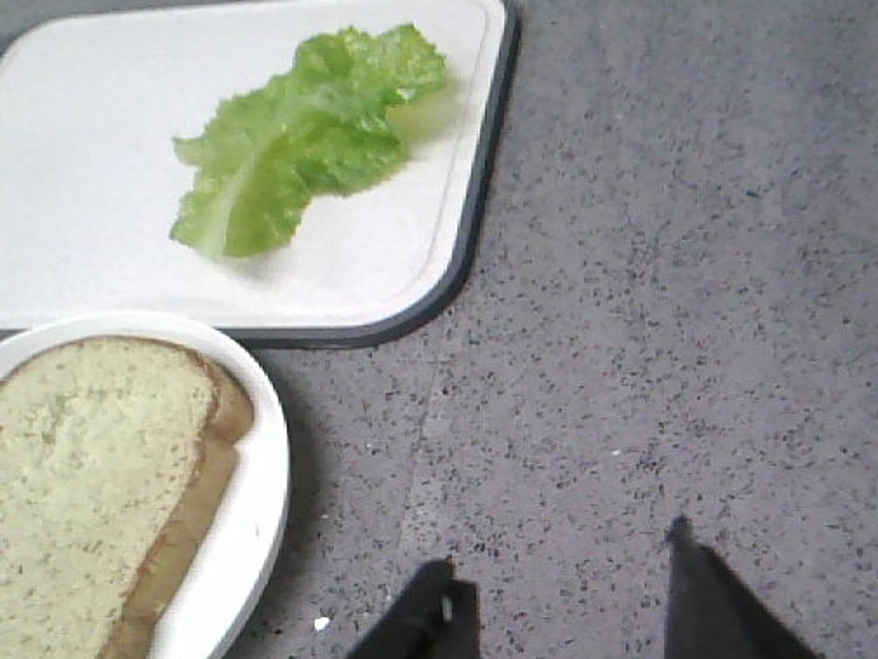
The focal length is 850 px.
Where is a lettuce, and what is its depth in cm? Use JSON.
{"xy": [306, 134], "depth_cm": 38.9}
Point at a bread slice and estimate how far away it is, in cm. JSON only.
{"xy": [122, 428], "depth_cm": 30.8}
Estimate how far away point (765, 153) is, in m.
0.368
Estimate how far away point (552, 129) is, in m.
0.399
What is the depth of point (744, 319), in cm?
32.2
